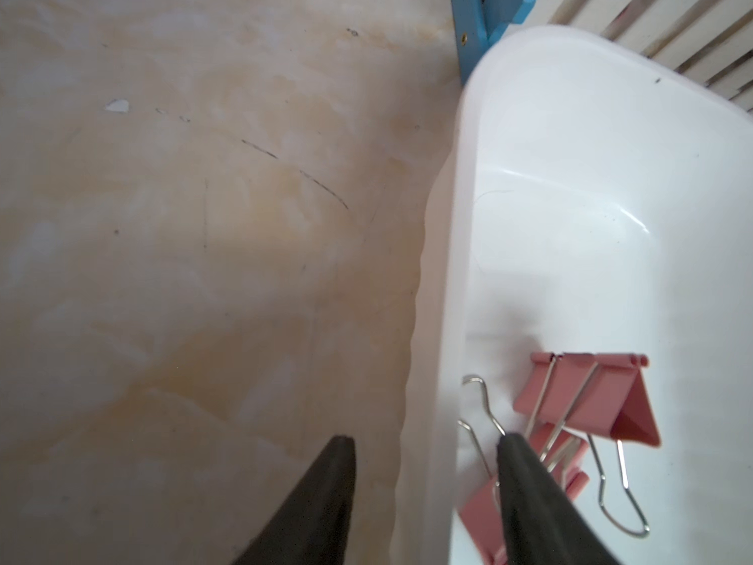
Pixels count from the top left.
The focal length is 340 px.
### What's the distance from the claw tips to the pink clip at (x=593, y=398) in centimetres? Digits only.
6.0

